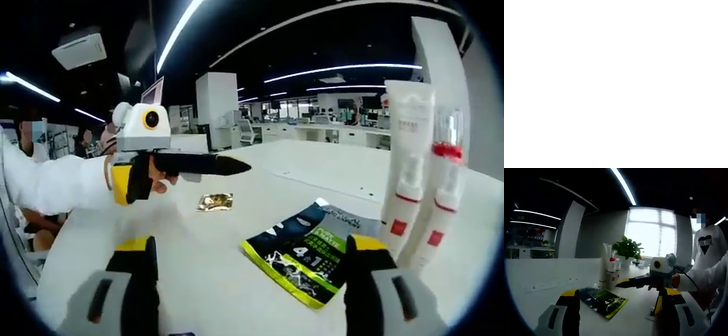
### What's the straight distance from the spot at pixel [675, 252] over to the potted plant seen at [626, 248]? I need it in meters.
1.93 m

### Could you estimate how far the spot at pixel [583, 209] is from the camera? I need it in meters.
2.24 m

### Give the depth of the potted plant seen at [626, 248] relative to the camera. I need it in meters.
0.84 m

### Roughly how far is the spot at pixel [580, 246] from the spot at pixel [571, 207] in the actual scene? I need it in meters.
1.79 m

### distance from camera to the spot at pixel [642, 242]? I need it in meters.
2.26 m

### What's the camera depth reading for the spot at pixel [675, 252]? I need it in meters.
1.82 m

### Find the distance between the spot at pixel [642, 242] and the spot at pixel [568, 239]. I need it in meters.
2.47 m

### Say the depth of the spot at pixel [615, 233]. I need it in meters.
2.48 m

